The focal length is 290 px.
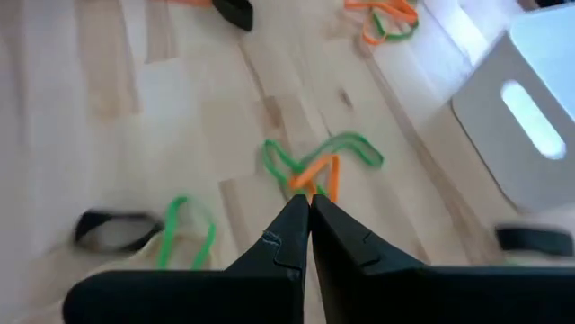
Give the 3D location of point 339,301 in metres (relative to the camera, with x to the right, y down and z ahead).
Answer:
(0.013, 0.035, 0.072)

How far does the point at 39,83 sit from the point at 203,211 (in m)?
0.184

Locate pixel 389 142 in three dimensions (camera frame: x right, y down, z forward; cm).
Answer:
(8.8, -1.5, 25.0)

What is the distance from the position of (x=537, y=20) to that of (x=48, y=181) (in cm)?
37.9

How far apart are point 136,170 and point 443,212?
9.49 inches

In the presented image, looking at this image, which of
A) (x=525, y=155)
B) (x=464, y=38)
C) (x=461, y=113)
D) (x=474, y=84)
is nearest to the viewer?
(x=525, y=155)

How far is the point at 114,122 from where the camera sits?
23.7 cm

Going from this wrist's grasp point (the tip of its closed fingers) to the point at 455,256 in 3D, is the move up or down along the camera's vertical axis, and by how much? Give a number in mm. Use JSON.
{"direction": "down", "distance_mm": 53}

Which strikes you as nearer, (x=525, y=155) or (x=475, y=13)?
(x=525, y=155)

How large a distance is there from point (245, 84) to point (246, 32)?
6.1 centimetres

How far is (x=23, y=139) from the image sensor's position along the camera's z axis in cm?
22.6

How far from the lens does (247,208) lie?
0.219 metres

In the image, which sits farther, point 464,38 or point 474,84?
point 464,38

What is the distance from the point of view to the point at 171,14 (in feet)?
0.943

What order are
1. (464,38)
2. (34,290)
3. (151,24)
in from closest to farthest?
1. (34,290)
2. (151,24)
3. (464,38)

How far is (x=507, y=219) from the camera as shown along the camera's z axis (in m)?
0.231

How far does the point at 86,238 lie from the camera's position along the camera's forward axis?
7.89 inches

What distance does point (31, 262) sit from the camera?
193 mm

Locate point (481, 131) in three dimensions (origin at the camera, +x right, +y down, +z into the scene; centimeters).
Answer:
(16.3, -2.4, 24.3)

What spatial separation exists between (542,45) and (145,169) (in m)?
0.346

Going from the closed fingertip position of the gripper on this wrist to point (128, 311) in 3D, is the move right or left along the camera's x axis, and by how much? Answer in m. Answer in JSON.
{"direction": "left", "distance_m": 0.030}

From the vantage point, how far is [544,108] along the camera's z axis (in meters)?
0.187

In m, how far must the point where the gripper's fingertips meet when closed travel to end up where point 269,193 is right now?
0.118

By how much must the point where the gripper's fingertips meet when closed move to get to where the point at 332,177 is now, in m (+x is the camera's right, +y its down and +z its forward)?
(0.026, -0.005, 0.123)

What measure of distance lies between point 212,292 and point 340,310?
0.157ft

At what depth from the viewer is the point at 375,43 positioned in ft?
0.951

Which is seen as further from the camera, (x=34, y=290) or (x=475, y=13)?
(x=475, y=13)
